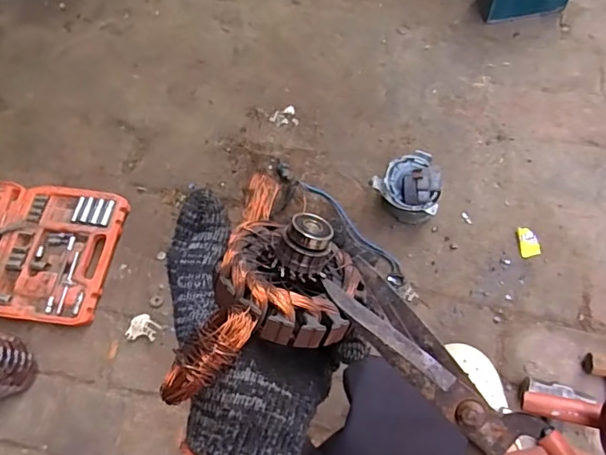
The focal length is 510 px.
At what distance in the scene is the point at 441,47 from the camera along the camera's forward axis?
1061mm

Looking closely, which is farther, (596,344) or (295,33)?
(295,33)

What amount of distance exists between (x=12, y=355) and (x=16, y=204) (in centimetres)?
29.9

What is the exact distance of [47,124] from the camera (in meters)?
1.083

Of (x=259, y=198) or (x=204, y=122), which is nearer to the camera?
(x=259, y=198)

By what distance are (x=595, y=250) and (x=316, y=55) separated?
67.2 cm

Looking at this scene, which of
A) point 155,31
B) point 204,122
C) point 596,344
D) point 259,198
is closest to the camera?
point 259,198

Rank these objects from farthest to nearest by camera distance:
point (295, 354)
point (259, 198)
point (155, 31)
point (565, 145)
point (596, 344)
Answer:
1. point (155, 31)
2. point (565, 145)
3. point (596, 344)
4. point (259, 198)
5. point (295, 354)

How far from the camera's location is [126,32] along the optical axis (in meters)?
1.165

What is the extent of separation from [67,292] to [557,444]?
0.873 metres

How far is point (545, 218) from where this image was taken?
34.99 inches

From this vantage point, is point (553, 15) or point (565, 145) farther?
point (553, 15)

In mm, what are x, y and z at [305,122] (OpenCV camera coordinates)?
(8, -207, 1022)

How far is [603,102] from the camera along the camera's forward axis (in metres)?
0.973

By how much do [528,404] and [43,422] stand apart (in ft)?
2.820

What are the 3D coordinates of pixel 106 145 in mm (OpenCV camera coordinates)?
(-384, -160, 1050)

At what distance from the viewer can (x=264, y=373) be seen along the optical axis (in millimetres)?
250

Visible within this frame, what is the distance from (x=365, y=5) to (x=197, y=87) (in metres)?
0.408

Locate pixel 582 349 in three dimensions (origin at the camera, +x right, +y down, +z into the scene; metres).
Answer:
(0.464, 0.202, 0.794)

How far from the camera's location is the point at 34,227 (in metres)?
0.967

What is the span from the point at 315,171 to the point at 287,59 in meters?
0.273

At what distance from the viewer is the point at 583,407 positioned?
202 millimetres

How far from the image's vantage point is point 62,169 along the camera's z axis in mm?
1048
